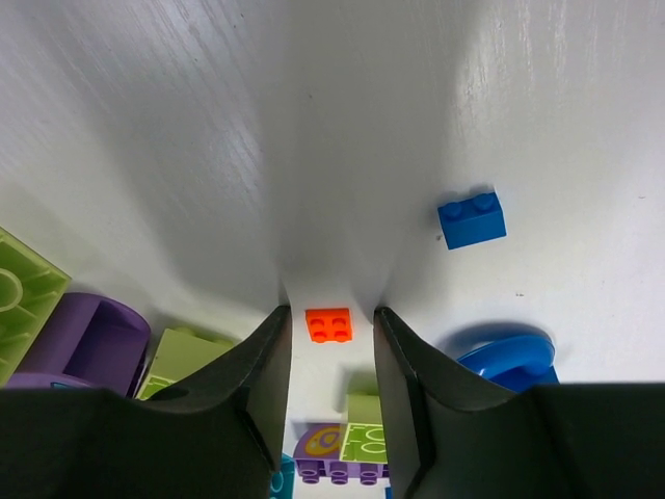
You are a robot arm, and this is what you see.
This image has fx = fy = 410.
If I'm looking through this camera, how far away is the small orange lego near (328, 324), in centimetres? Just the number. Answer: 15.1
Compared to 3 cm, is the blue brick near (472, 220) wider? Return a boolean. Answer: false
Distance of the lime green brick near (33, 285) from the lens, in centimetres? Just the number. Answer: 12.9
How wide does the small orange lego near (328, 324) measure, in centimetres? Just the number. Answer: 1.6
